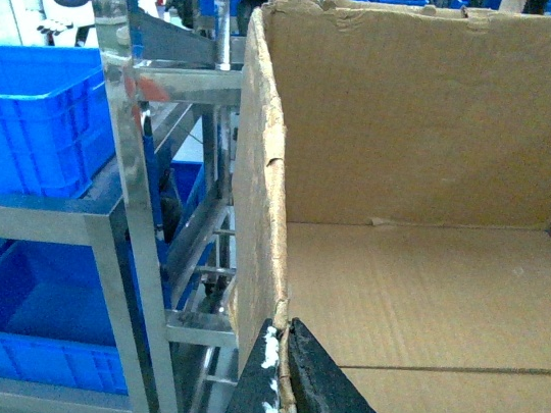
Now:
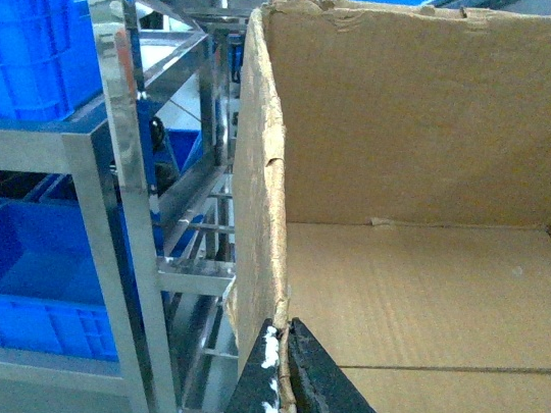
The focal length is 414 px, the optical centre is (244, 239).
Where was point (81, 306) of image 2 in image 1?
[95, 348]
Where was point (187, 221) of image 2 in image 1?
[191, 268]
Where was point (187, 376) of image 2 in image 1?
[190, 406]
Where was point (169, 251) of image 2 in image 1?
[176, 302]
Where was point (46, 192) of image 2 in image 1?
hidden
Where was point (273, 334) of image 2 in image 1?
on the gripper
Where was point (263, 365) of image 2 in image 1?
on the gripper
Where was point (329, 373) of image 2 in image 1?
on the gripper
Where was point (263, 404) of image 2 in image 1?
on the gripper
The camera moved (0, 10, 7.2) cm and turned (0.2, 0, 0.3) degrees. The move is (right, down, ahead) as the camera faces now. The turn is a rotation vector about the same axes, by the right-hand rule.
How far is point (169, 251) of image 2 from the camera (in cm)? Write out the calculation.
In image 1: (176, 302)
Lens distortion: small
Corrected for the turn = (176, 302) rotated by (-0.2, 0, -0.3) degrees = (176, 304)
Disparity in y = 304 - 251 = 53 px
Pixels from centre = 304 - 239 = 65 px
Depth = (focal length * move down - pixels from centre * move ahead) / disparity = (414 * 10 - 65 * 7.2) / 53 = (4140 - 468) / 53 = 3672 / 53 = 69.3 cm
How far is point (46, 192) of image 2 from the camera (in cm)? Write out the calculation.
In image 1: hidden, so can't triangulate
Depth ≈ 112.1 cm
